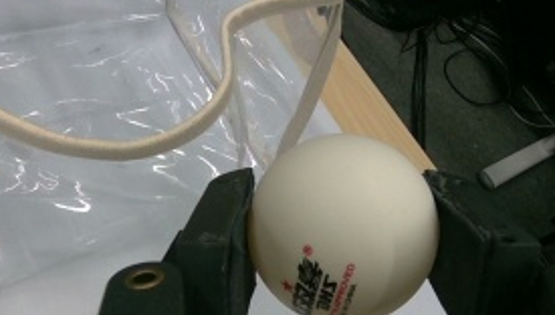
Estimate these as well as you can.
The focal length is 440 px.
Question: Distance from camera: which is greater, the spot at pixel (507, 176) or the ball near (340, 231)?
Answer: the spot at pixel (507, 176)

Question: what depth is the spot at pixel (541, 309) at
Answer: 6.3 cm

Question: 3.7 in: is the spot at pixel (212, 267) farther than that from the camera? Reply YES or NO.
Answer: NO

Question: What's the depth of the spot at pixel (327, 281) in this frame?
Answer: 7.7 cm

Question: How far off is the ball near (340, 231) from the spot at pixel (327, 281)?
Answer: 0.9 cm

